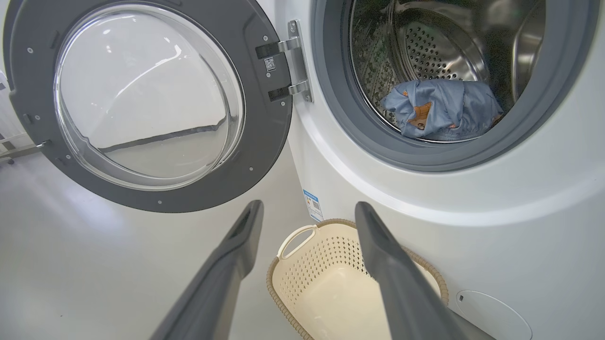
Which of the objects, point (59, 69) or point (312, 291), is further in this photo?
point (312, 291)

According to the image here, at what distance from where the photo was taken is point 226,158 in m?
0.44

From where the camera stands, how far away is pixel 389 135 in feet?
1.28

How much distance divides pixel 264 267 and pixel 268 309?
0.11 meters

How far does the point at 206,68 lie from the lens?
0.35m

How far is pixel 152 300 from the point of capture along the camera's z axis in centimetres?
55.3

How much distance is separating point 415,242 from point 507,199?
15.5cm

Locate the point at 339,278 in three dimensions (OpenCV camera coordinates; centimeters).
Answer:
(8.7, 24.5, 52.7)

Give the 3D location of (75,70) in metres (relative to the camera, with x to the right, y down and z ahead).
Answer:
(-0.323, -0.145, 0.313)

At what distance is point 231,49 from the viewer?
35.2 cm

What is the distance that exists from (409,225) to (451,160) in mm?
133

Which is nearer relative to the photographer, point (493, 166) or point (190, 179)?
point (493, 166)

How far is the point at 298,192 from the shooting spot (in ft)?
2.67

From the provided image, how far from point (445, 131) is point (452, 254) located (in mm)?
181

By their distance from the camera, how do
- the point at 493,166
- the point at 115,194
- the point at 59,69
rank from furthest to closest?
the point at 115,194, the point at 59,69, the point at 493,166

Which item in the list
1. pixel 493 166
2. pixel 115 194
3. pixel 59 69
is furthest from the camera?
pixel 115 194

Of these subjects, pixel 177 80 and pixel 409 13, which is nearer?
pixel 177 80

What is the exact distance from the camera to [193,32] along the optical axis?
326 millimetres

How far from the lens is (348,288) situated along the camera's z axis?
504 mm

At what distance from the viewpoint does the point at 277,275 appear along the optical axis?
0.45 meters

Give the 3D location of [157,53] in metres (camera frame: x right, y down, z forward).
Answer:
(-0.205, -0.169, 0.321)

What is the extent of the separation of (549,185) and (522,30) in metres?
0.38

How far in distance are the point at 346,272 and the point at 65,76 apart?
2.026ft
